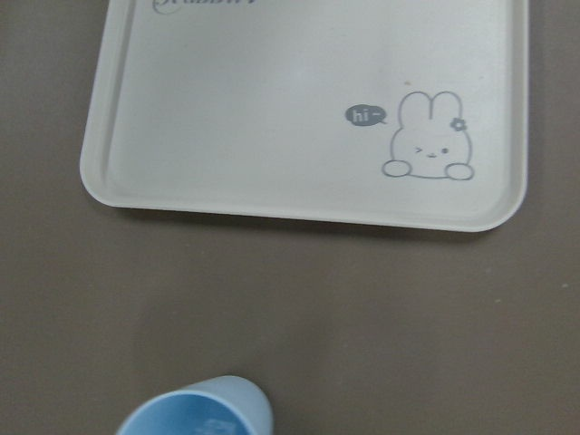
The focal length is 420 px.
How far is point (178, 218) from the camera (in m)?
0.300
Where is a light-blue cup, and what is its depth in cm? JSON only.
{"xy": [230, 401], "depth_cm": 20.8}
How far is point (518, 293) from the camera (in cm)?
26.5
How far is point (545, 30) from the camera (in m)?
0.292
